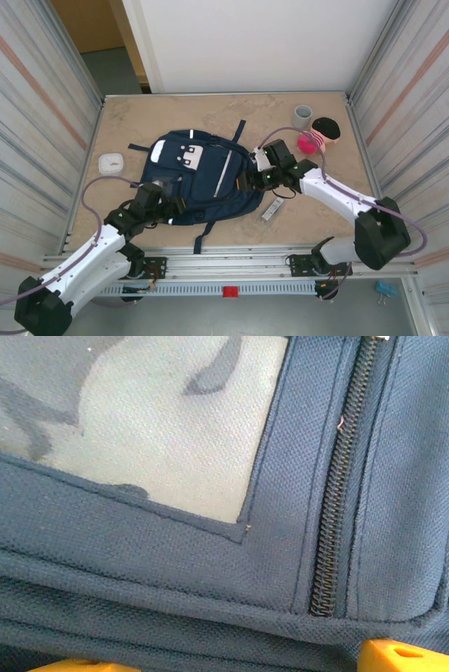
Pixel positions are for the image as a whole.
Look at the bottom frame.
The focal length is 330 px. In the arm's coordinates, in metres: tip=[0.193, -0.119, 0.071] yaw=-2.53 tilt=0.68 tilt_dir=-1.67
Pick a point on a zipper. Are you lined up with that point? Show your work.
Zipper: at (330, 529)
Going straight down, the gripper lands at: (245, 655)
Error right in the picture ≈ 0.018 m
Error up in the picture ≈ 0.036 m
Picture right, in the arm's axes = (cos(yaw), sin(yaw)) = (cos(-2.53), sin(-2.53)) = (-0.819, -0.574)
Picture up, in the arm's axes = (-sin(yaw), cos(yaw)) = (0.574, -0.819)
Move = error right × picture right + error up × picture up = 0.018 × (-0.819, -0.574) + 0.036 × (0.574, -0.819) = (0.006, -0.040) m
New position = tip + move = (0.193, -0.119) + (0.006, -0.040) = (0.199, -0.159) m
Length of the move = √(0.006² + (-0.040)²) = 0.040 m
Lined up (within 0.02 m)? 0.040 ≥ 0.02, so no
